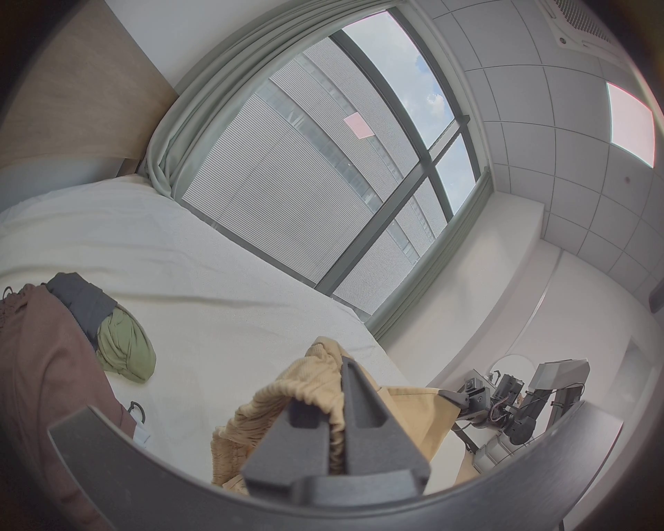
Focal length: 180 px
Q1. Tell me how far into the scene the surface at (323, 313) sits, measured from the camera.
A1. Estimated at 111.1 cm.

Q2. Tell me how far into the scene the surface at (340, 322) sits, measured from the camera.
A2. Estimated at 118.3 cm.

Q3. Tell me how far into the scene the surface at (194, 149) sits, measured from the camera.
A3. Estimated at 68.7 cm.

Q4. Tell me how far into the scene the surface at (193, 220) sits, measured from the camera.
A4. Estimated at 79.9 cm.

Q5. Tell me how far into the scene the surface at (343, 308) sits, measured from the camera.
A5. Estimated at 155.2 cm.

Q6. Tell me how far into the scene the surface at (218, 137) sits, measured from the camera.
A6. Estimated at 74.8 cm.

